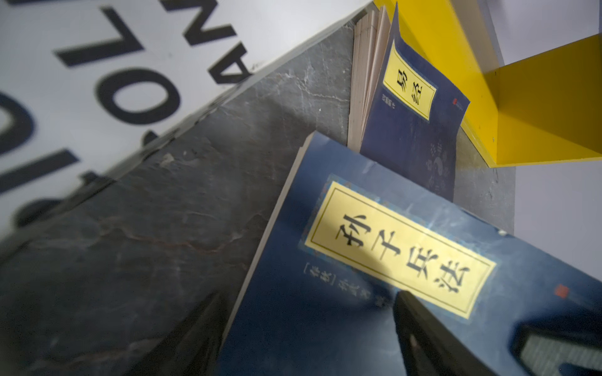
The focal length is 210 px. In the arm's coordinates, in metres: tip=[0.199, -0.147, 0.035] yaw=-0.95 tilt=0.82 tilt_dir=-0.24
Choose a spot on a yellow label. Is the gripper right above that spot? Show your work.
Yellow label: pixel (358, 260)
Where the gripper would land: (302, 307)
Gap right in the image ≈ 0.022 m
Gap up in the image ≈ 0.019 m
Image right, in the arm's axes = (cos(yaw), sin(yaw)) = (cos(-0.95), sin(-0.95)) = (0.582, -0.813)
Image up, in the arm's axes = (-sin(yaw), cos(yaw)) = (0.813, 0.582)
Move = gap right × image right + gap up × image up = 0.022 × (0.582, -0.813) + 0.019 × (0.813, 0.582) = (0.028, -0.007) m
Goal = tip + move = (0.199, -0.147) + (0.028, -0.007) = (0.227, -0.154) m
Length of the move = √(0.028² + (-0.007)²) = 0.029 m
Lined up (within 0.02 m)? 0.029 ≥ 0.02, so no
